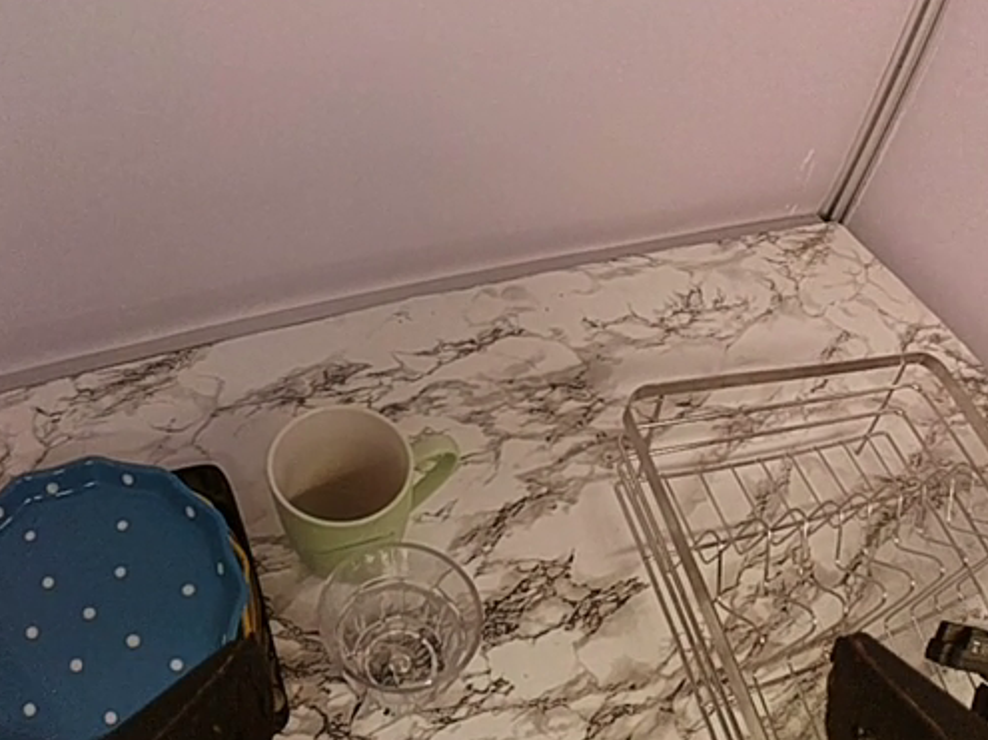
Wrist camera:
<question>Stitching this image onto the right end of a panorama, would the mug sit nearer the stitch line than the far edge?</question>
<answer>yes</answer>
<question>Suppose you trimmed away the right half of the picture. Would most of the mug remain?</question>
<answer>yes</answer>
